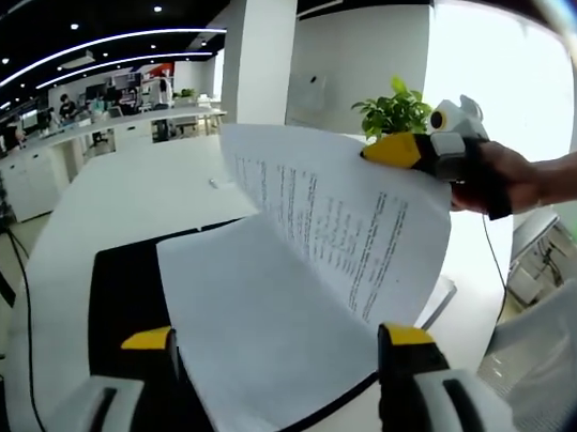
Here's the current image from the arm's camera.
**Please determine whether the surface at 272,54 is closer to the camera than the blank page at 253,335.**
no

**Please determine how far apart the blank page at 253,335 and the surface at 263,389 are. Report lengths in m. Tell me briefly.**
That's roughly 0.06 m.

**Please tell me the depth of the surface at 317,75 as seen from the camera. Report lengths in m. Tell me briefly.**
Its depth is about 2.92 m.

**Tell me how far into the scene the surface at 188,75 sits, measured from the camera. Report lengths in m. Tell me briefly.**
Estimated at 5.44 m.

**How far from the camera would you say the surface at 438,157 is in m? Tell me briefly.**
The depth is 0.15 m.

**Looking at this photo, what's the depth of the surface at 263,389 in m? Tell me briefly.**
0.15 m, roughly.

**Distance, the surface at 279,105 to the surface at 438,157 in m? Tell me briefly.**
approx 3.07 m

